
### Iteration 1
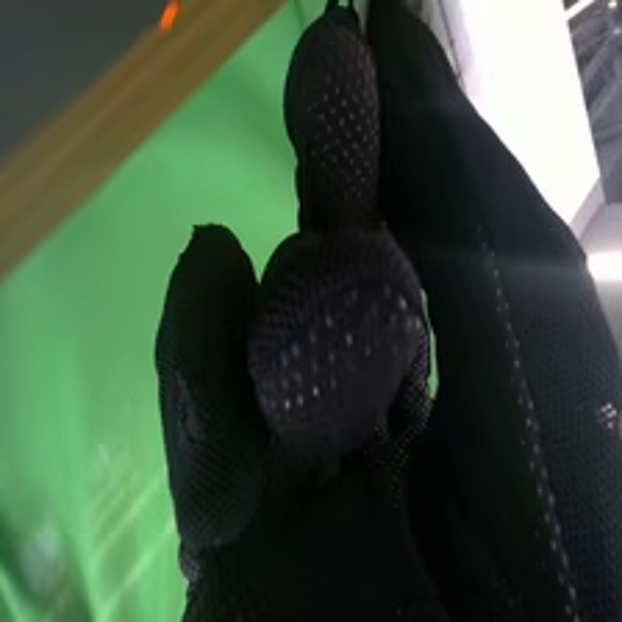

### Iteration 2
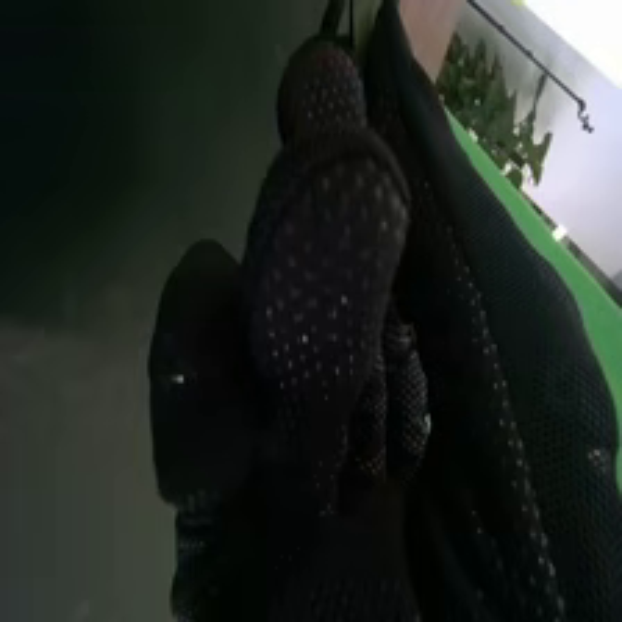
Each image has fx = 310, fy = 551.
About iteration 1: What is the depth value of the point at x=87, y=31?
215 mm
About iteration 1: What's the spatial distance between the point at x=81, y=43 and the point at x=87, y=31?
6 mm
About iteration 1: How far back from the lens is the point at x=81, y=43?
217 mm
